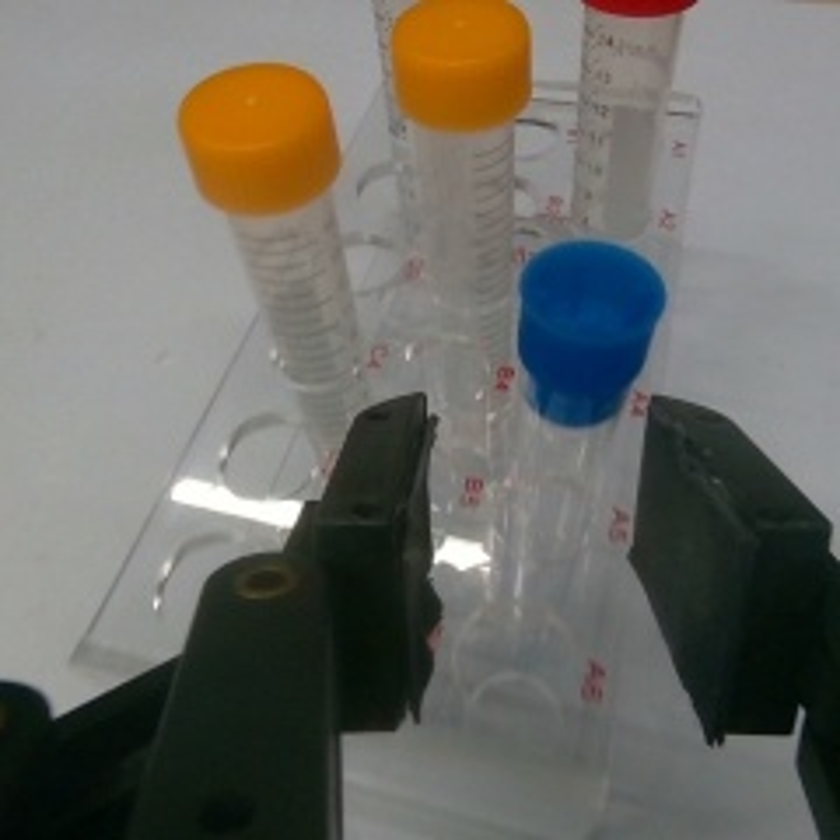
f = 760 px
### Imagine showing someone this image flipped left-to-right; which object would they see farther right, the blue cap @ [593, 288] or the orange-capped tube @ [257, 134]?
The orange-capped tube.

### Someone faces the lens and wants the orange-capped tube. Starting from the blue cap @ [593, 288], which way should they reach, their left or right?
Right.

